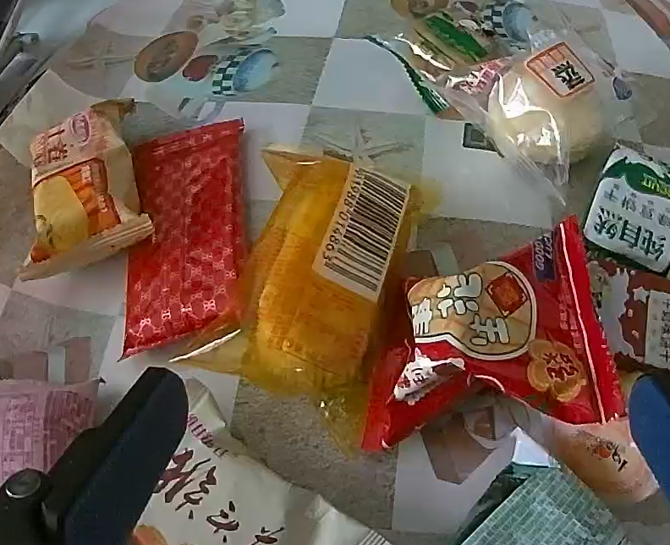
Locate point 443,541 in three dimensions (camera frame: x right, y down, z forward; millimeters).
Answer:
(33, 90, 155)

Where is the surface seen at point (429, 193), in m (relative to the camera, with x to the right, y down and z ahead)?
(0.042, -0.036, 0.230)

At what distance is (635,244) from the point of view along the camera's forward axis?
0.594 feet

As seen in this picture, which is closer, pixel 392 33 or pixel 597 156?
pixel 597 156

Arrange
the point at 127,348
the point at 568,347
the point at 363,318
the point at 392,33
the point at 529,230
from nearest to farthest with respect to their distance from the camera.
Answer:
the point at 568,347
the point at 363,318
the point at 127,348
the point at 529,230
the point at 392,33

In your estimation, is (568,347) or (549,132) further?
(549,132)

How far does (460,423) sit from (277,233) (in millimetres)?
91

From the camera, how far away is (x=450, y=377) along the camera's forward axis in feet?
0.500

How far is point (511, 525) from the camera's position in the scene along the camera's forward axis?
0.133 metres

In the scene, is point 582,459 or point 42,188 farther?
point 42,188

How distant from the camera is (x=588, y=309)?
14.7cm

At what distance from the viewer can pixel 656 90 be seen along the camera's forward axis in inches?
10.29

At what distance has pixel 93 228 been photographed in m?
0.196

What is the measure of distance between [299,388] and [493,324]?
64 mm

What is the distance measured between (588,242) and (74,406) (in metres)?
0.204

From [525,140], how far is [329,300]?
0.115 metres

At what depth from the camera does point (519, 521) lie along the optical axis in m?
0.133

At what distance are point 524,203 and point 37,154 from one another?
23.0 centimetres

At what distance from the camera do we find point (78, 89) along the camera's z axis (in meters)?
0.276

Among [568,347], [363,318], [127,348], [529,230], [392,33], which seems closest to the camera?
[568,347]

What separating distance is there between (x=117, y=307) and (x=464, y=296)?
0.146m

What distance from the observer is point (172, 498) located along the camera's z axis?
15.0 cm

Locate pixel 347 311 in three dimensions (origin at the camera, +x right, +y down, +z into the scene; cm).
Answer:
(0.4, 1.2, 16.2)
